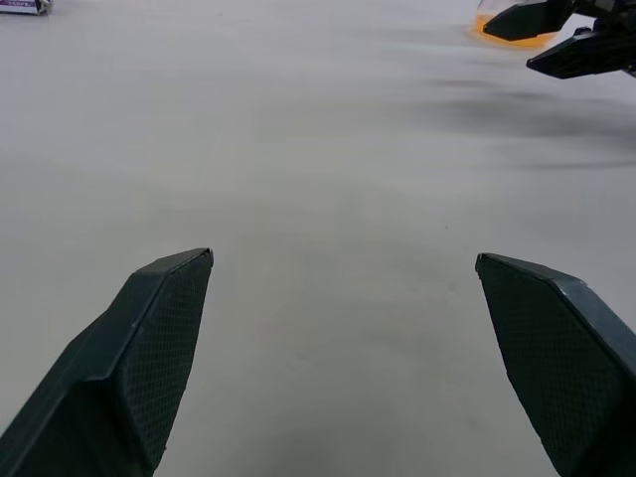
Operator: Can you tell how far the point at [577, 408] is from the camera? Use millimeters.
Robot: 62 millimeters from the camera.
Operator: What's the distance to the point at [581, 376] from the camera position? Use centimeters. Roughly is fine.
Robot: Roughly 6 centimeters.
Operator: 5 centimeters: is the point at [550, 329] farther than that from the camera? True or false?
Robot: True
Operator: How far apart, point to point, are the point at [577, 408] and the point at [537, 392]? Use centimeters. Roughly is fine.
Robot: 1 centimeter or so.
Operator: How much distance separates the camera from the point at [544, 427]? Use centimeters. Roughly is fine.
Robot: Estimated at 7 centimeters.
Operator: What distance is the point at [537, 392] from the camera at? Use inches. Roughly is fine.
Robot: 3 inches or so.
